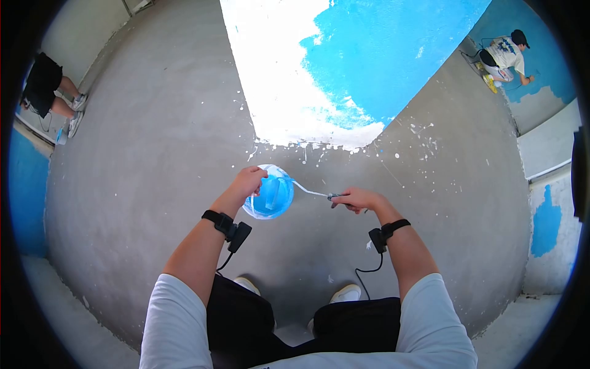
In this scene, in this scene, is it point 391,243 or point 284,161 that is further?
point 284,161

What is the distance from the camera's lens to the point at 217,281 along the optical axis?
1.235 feet

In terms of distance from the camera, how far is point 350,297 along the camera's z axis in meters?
0.614

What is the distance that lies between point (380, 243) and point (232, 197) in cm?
37.7

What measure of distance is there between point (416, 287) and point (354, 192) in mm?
320

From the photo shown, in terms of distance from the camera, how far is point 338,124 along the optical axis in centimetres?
63.3

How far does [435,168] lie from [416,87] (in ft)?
1.994

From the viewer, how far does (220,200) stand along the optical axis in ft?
1.177

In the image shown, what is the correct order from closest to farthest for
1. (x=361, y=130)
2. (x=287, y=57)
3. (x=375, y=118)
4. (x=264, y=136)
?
(x=287, y=57), (x=375, y=118), (x=361, y=130), (x=264, y=136)

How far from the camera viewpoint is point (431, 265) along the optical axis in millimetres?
281

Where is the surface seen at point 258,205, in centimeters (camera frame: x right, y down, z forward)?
(-13.2, 10.1, 62.6)

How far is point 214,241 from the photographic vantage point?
11.98 inches

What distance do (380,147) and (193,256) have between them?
82.2 centimetres

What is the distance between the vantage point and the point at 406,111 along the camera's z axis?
888mm

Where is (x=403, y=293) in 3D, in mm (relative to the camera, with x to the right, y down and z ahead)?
(211, 236, 281)

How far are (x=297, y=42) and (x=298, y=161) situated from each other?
19.69 inches

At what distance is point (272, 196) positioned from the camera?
586mm

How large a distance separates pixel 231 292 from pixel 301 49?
603mm

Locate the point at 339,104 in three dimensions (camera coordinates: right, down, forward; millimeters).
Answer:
(122, -207, 523)

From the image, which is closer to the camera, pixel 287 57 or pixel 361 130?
pixel 287 57

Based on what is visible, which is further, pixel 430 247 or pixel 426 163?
pixel 426 163

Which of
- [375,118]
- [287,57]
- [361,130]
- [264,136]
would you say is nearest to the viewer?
[287,57]

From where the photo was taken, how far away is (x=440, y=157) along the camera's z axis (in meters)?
0.825
